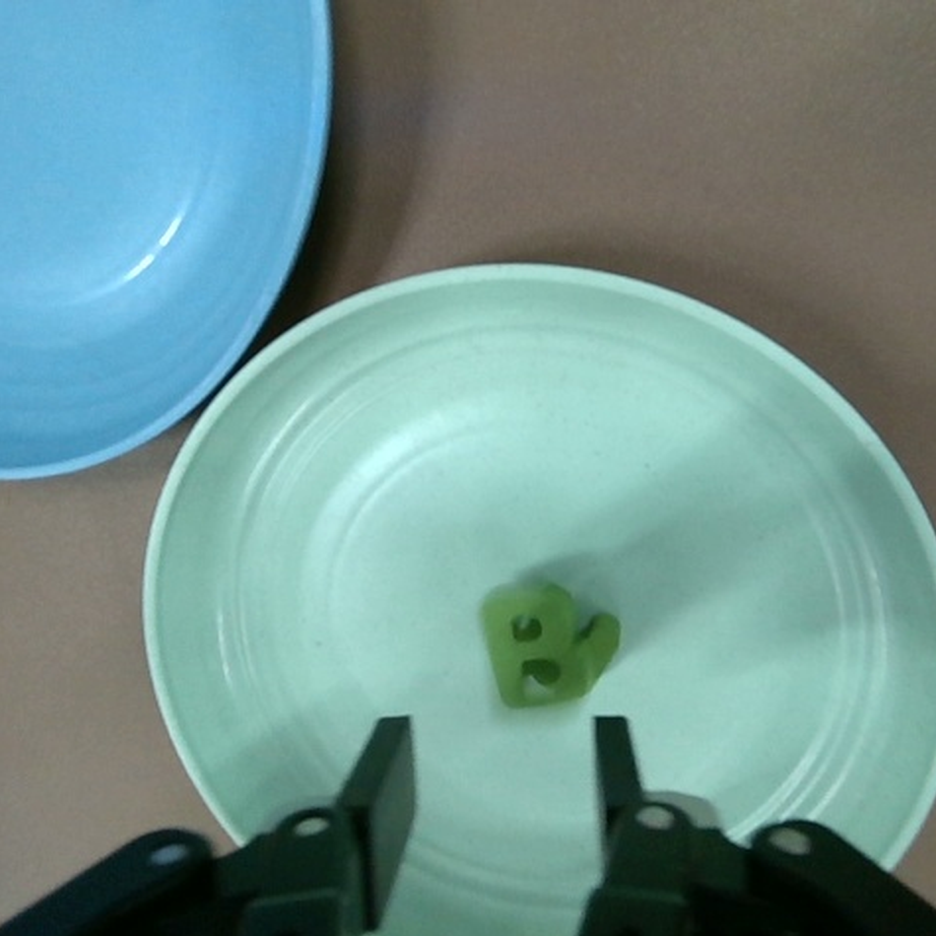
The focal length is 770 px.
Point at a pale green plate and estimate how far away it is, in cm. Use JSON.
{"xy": [466, 432], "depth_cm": 19.4}
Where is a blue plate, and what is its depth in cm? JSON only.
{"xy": [121, 156], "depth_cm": 18.5}
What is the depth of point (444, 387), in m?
0.190
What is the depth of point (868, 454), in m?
0.157
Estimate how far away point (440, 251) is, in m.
0.187
